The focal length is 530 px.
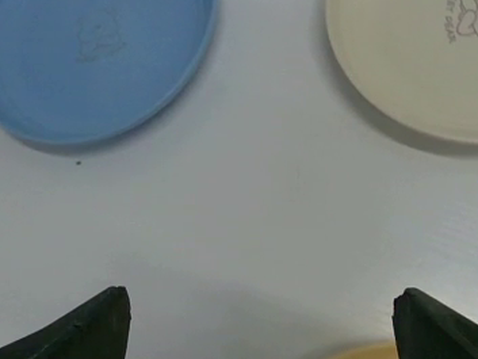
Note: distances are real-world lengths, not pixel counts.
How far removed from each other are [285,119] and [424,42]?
10.3cm

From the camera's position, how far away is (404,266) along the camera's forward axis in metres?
0.308

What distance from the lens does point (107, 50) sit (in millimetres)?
411

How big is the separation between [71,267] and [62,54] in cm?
16.5

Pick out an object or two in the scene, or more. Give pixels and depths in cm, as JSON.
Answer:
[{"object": "table", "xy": [274, 229], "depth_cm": 33.6}]

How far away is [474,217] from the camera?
0.306m

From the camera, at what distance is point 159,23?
406 millimetres

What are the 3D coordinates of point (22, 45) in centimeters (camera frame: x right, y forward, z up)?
(-16.8, 43.1, 10.3)

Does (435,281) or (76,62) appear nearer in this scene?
(435,281)

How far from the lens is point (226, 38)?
1.278 ft

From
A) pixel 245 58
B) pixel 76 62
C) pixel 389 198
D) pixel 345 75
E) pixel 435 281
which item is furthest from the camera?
pixel 76 62

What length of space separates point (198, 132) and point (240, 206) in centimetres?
6.3

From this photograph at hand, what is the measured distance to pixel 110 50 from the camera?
410 mm

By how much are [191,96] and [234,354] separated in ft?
0.585

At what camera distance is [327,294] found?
1.030 feet

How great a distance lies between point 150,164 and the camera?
1.224 feet

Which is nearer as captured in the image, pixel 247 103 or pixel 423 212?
pixel 423 212

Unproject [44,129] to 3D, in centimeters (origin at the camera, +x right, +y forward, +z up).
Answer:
(-14.1, 39.7, 3.6)
